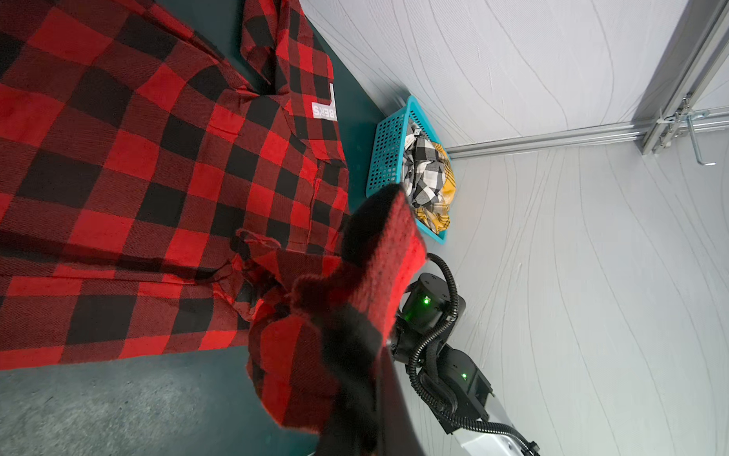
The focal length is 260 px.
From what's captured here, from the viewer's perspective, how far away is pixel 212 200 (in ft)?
1.09

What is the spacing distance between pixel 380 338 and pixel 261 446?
0.45 m

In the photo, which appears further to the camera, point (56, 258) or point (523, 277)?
point (523, 277)

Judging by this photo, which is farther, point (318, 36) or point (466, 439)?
point (318, 36)

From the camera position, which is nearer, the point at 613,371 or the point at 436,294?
the point at 436,294

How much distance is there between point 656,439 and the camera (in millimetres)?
487

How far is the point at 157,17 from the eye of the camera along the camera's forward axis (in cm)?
27.8

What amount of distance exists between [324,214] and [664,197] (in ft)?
2.40

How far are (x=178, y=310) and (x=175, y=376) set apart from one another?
0.08m

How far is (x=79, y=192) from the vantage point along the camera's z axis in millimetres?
234

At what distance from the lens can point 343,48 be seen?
530mm

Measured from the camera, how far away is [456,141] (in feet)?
2.56

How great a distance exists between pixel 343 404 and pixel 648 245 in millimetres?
784

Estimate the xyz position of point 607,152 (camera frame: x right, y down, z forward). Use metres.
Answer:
(0.597, -0.174, 0.643)

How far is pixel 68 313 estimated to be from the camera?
0.22 m

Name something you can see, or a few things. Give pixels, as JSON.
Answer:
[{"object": "cloth", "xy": [349, 301]}]

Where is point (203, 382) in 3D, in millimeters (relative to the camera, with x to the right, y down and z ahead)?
(-202, 181, 334)

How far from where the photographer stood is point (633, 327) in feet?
1.78
